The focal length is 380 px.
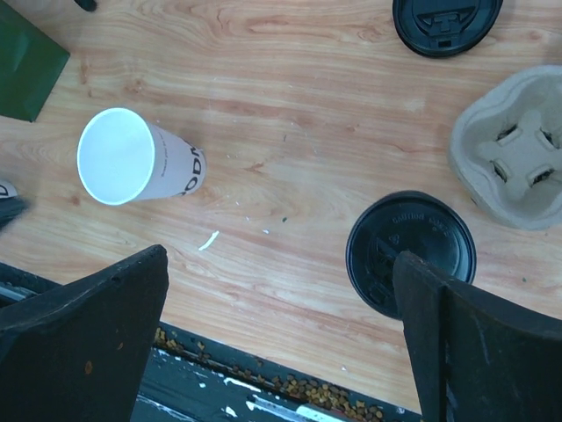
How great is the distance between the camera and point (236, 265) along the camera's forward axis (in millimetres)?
428

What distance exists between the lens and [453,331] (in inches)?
3.55

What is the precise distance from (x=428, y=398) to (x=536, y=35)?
1.181 ft

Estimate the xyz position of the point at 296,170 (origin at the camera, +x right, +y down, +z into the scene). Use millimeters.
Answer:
(17, -44, 405)

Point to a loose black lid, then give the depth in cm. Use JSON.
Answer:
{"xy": [447, 22], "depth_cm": 33.7}

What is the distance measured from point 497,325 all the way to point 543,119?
0.955ft

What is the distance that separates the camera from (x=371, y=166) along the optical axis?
378mm

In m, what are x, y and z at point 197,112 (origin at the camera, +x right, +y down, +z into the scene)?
(-0.098, -0.117, 0.447)

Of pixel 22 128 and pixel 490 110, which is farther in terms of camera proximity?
pixel 22 128

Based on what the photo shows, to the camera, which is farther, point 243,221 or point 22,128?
point 22,128

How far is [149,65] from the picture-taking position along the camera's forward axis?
47.0cm

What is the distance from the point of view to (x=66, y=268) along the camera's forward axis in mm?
513

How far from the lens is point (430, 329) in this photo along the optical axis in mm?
105

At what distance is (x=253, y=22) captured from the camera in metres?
0.423

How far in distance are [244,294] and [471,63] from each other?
12.98 inches

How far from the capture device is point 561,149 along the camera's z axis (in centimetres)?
28.8

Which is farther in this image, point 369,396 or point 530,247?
point 369,396
